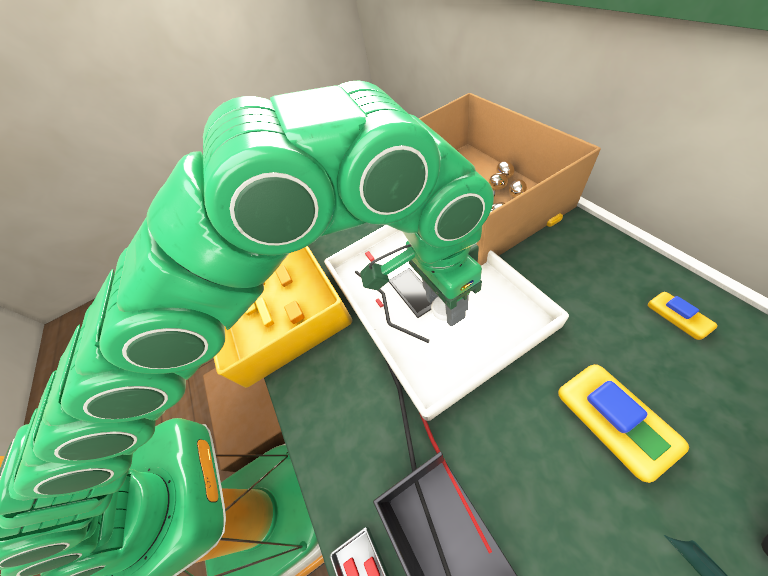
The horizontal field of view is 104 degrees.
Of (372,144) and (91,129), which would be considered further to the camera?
(91,129)

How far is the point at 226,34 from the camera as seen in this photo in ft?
5.936

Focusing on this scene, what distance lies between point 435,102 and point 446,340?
1.568 metres

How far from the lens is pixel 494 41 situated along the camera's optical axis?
1237 millimetres

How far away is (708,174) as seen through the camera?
0.869m

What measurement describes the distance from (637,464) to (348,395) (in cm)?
64.6

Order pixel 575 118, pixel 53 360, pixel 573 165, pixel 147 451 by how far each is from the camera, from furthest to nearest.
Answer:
pixel 53 360 → pixel 575 118 → pixel 573 165 → pixel 147 451

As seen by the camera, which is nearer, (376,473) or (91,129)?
(376,473)

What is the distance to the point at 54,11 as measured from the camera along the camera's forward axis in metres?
1.455

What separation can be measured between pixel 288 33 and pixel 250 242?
8.056 ft

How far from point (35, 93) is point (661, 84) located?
2789 mm

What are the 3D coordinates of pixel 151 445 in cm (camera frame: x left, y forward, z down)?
(56.5, 72.6, 38.3)

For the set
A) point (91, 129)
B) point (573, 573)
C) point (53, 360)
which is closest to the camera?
point (573, 573)

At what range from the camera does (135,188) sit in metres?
2.086

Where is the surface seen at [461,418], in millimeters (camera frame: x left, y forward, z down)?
(-191, 736, 322)

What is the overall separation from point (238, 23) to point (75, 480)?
2.402m

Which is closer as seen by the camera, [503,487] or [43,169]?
[503,487]

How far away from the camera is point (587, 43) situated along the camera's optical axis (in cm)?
95.7

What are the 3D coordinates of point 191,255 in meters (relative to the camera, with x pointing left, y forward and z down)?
(0.126, 0.195, -0.021)

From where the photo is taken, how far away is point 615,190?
44.36 inches

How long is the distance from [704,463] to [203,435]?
115.5 cm

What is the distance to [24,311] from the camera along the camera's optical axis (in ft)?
7.346

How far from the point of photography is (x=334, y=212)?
0.705 ft
